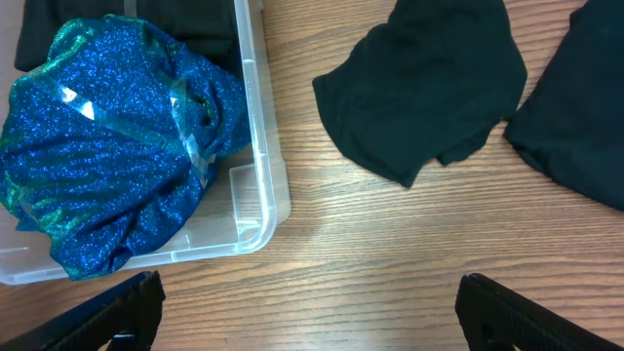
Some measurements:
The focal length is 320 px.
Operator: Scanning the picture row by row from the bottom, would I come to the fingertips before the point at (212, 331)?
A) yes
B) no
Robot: B
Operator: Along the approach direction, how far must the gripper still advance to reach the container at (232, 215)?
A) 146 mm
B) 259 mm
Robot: B
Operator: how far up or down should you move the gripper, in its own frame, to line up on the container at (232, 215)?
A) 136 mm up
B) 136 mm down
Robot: B
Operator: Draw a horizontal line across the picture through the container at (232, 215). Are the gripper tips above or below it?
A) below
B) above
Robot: A
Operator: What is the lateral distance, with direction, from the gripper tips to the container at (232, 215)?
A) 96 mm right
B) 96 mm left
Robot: B
